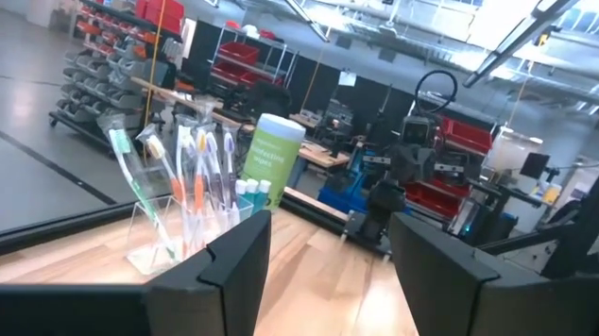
Between point (28, 180) and point (28, 136), the object deeper in the scene is point (28, 136).
For point (498, 204) versus point (587, 304), the deeper object is point (498, 204).
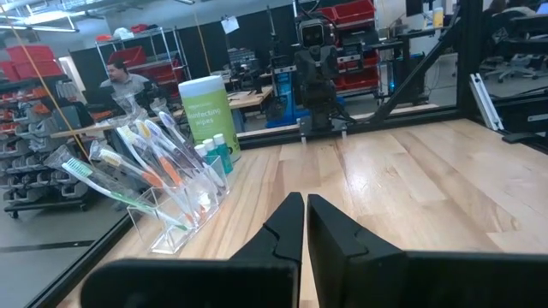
Between point (460, 250) and point (96, 16), the object deeper in the scene is point (96, 16).
For point (151, 204) versus point (335, 103), the deeper object is point (335, 103).
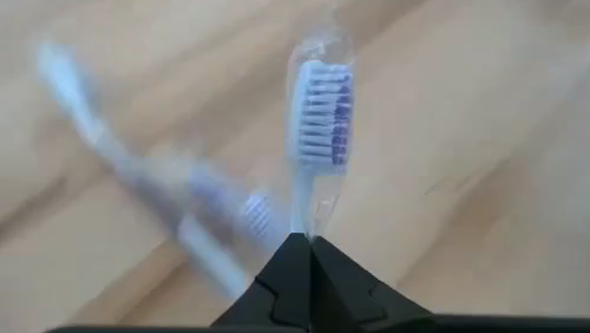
Between point (431, 106) and point (148, 308), the object deeper in the scene is point (431, 106).
For point (20, 163) versus point (589, 70), the deeper object is point (589, 70).
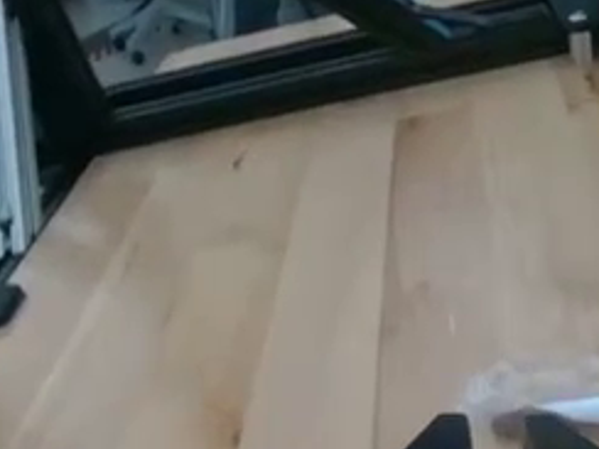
Between point (50, 339) and point (315, 60), the object deeper in the scene is point (315, 60).
For point (18, 11) versus point (369, 369), the deeper object is point (18, 11).
